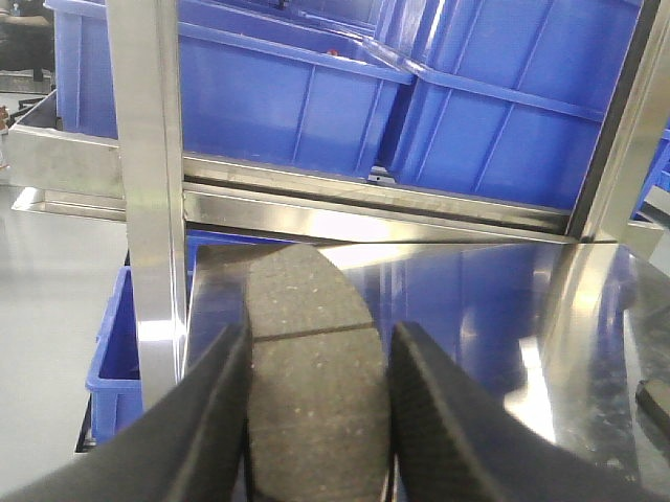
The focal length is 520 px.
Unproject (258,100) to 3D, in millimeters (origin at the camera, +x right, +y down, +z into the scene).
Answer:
(-88, -174, 705)

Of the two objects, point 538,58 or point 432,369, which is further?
point 538,58

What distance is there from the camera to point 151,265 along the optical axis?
628mm

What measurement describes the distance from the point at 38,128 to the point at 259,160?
282 millimetres

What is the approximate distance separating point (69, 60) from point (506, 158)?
0.609 m

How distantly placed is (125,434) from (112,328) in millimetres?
915

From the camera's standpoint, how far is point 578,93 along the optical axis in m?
0.744

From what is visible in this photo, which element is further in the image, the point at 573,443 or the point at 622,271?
the point at 622,271

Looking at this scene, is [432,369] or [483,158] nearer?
[432,369]

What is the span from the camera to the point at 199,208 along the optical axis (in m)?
0.622

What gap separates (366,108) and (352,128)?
35 millimetres

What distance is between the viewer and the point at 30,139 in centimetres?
58.4

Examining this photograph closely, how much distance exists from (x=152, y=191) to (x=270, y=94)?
0.219 m

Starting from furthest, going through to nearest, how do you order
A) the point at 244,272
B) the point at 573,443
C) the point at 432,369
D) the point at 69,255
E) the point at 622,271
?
1. the point at 69,255
2. the point at 622,271
3. the point at 244,272
4. the point at 573,443
5. the point at 432,369

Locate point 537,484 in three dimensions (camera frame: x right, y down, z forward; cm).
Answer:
(2.5, 3.0, 6.1)

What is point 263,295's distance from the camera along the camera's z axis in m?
0.123

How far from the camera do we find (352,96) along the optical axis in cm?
72.6

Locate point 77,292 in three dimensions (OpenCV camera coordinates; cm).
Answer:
(-91.0, 23.9, 193.0)

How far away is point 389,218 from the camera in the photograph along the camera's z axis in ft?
2.254

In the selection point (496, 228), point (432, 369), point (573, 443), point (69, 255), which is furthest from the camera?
point (69, 255)

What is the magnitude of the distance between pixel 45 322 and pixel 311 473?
1932mm

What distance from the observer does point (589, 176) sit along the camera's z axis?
2.410 ft

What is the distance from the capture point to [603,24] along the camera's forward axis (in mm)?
701
